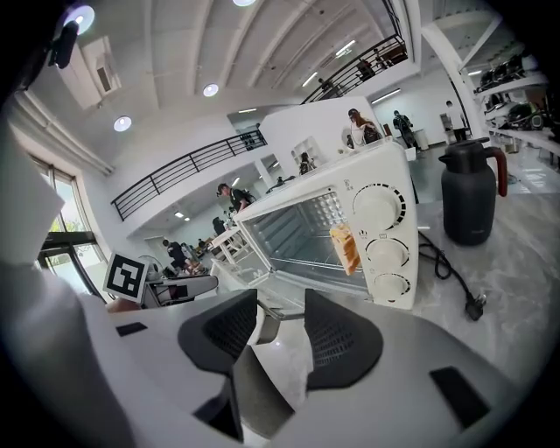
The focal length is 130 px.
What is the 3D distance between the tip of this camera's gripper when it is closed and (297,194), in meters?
0.120

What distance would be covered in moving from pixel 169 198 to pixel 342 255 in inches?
181.57

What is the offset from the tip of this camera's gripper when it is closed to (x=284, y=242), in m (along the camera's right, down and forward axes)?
(0.018, 0.012, 0.371)

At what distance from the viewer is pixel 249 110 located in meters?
4.950

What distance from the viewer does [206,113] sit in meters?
3.657

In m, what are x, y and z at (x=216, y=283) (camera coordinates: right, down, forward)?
(-0.118, 0.107, 0.213)

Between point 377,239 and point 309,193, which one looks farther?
point 309,193

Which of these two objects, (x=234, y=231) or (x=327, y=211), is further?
(x=234, y=231)

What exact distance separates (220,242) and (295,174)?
3.755 meters

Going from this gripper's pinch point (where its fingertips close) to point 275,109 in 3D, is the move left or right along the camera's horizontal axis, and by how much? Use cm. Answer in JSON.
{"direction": "left", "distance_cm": 34.6}

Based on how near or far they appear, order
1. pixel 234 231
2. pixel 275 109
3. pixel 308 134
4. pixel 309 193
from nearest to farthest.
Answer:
1. pixel 309 193
2. pixel 234 231
3. pixel 308 134
4. pixel 275 109

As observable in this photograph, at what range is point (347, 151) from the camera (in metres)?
2.916

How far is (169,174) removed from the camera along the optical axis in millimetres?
3257

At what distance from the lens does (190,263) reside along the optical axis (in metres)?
3.556

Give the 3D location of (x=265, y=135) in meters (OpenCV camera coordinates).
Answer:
(-0.638, -3.514, 4.563)

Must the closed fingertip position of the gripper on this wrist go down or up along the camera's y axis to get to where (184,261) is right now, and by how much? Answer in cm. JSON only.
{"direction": "down", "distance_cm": 106.5}

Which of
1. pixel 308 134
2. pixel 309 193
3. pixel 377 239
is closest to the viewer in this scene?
pixel 377 239

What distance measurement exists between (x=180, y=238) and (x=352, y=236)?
27.685 feet

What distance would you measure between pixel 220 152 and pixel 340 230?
520.5cm

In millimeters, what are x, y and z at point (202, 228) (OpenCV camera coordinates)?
(-4621, 222, 7025)

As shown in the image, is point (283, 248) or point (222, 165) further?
point (222, 165)

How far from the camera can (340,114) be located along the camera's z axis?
2505mm

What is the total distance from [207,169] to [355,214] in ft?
15.488

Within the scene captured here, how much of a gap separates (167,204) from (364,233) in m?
4.634

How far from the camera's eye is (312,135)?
10.936ft

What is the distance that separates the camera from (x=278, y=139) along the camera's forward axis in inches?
167.46

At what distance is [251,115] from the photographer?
5.714 meters
